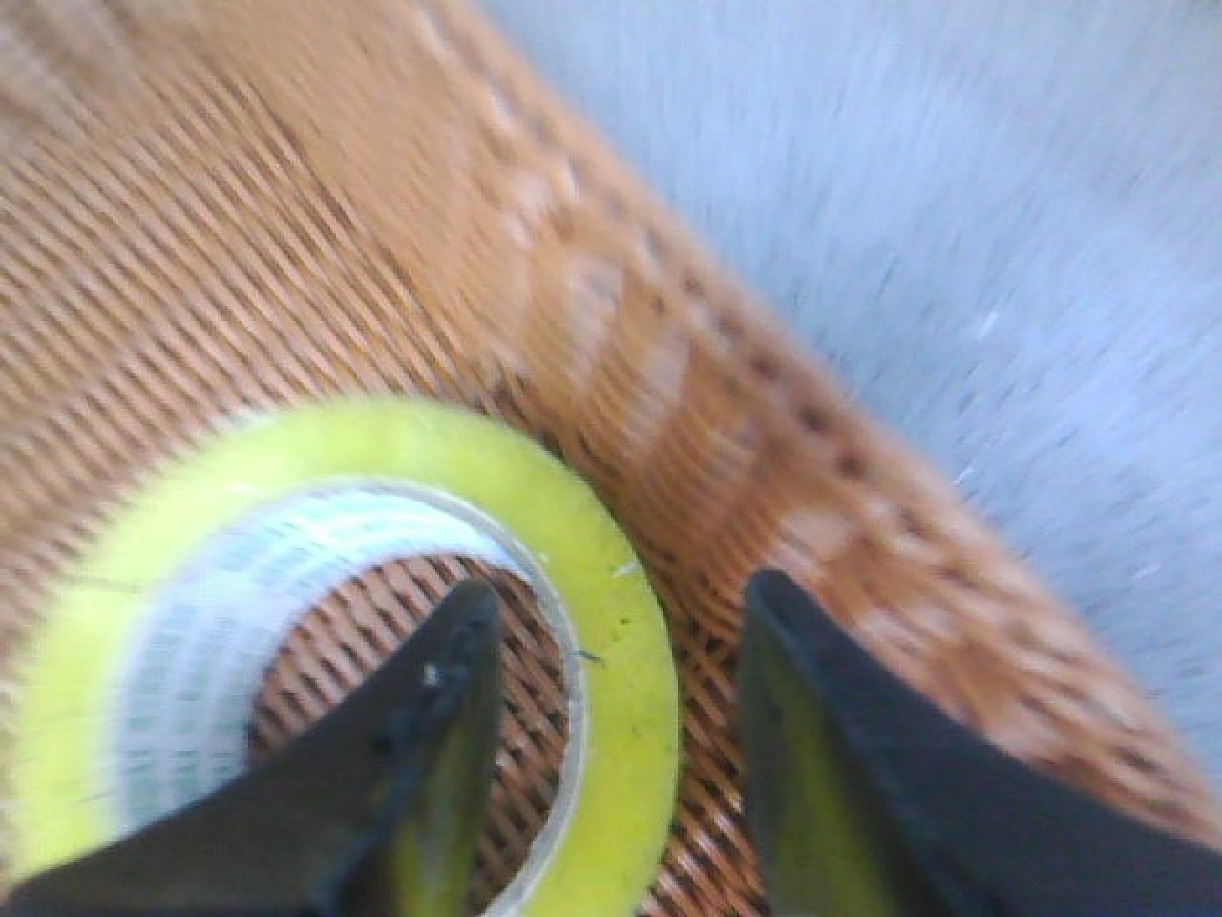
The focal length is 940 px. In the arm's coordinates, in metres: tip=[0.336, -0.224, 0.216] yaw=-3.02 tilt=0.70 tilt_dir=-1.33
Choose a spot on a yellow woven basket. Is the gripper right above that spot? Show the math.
Yellow woven basket: at (273, 201)
Spot straight below the gripper: (621, 701)
Error right in the picture ≈ -0.092 m
Error up in the picture ≈ 0.120 m
Picture right, in the arm's axes = (cos(yaw), sin(yaw)) = (cos(-3.02), sin(-3.02)) = (-0.993, -0.121)
Picture up, in the arm's axes = (-sin(yaw), cos(yaw)) = (0.121, -0.993)
Move = error right · picture right + error up · picture up = -0.092 · (-0.993, -0.121) + 0.120 · (0.121, -0.993) = (0.106, -0.108) m
Target = tip + move = (0.336, -0.224) + (0.106, -0.108) = (0.442, -0.332) m
Length of the move = √(0.106² + (-0.108)²) = 0.151 m
Lined up (within 0.02 m)? 0.151 ≥ 0.02, so no
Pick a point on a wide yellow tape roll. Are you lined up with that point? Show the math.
Wide yellow tape roll: at (155, 644)
Spot straight below the gripper: (621, 701)
Error right in the picture ≈ -0.080 m
Error up in the picture ≈ 0.008 m
Picture right, in the arm's axes = (cos(yaw), sin(yaw)) = (cos(-3.02), sin(-3.02)) = (-0.993, -0.121)
Picture up, in the arm's axes = (-sin(yaw), cos(yaw)) = (0.121, -0.993)
Move = error right · picture right + error up · picture up = -0.080 · (-0.993, -0.121) + 0.008 · (0.121, -0.993) = (0.080, 0.002) m
Target = tip + move = (0.336, -0.224) + (0.080, 0.002) = (0.416, -0.222) m
Length of the move = √(0.080² + 0.002²) = 0.080 m
Lined up (within 0.02 m)? 0.080 ≥ 0.02, so no
